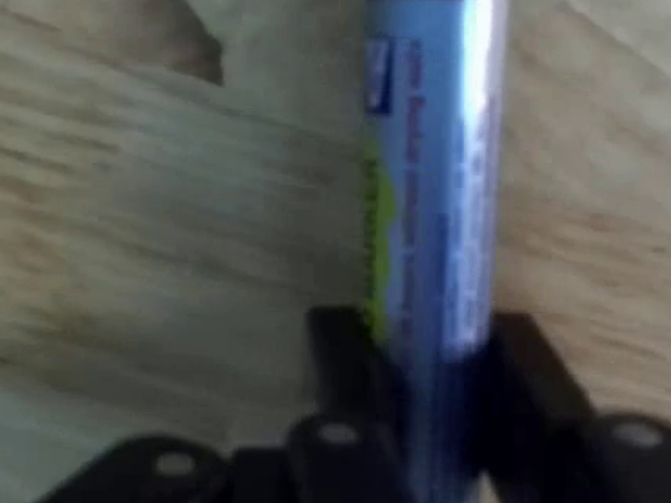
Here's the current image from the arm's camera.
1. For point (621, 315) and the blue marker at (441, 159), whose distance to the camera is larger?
point (621, 315)
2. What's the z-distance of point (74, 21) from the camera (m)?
0.162
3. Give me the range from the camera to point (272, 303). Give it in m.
0.173
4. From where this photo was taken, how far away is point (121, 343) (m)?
0.172
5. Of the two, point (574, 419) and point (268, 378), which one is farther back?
point (268, 378)
